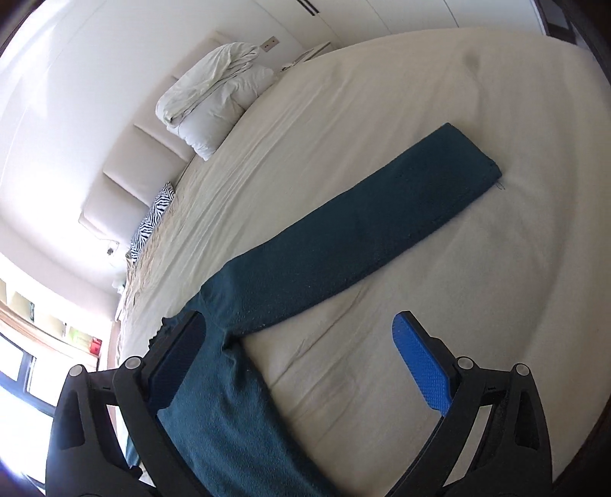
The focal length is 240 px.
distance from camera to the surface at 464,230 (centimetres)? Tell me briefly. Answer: The surface at 464,230 sits 15.5 cm from the camera.
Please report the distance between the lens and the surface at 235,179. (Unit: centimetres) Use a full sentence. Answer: The photo places the surface at 235,179 at a depth of 58.8 cm.
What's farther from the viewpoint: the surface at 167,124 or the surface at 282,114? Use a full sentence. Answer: Ranking the surface at 167,124 and the surface at 282,114 by depth, the farther comes out as the surface at 167,124.
